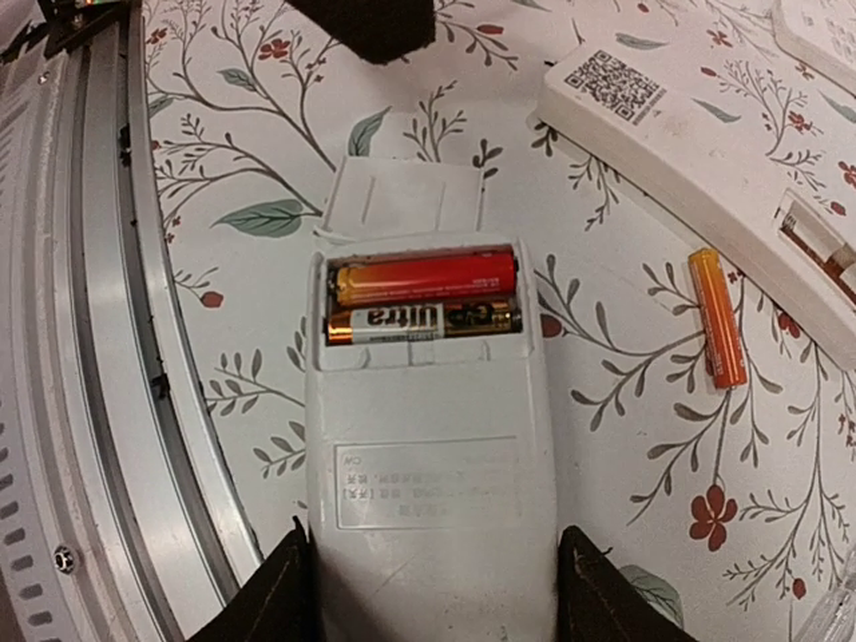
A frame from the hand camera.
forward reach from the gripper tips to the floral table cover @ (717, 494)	1.4 centimeters
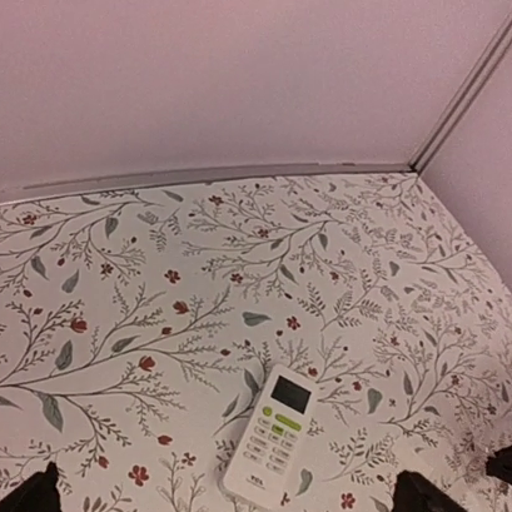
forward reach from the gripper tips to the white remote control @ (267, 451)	19.4 centimeters
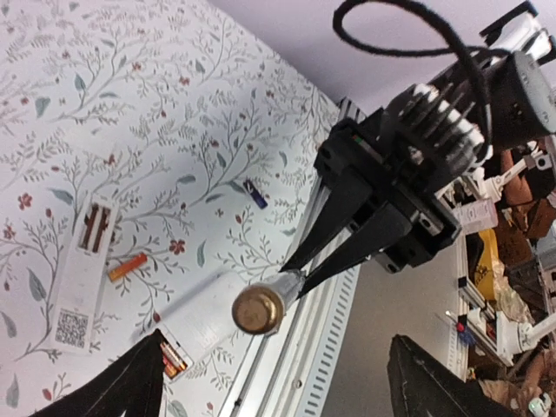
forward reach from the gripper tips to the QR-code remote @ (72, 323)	6.7 centimeters
